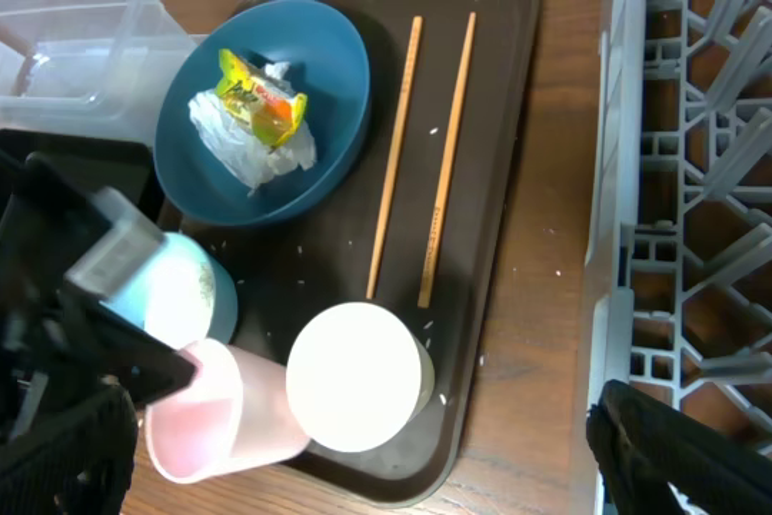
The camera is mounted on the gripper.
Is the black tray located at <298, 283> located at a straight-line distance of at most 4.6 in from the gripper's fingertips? No
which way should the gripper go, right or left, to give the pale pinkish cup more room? Right
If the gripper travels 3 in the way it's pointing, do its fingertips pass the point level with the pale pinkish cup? No
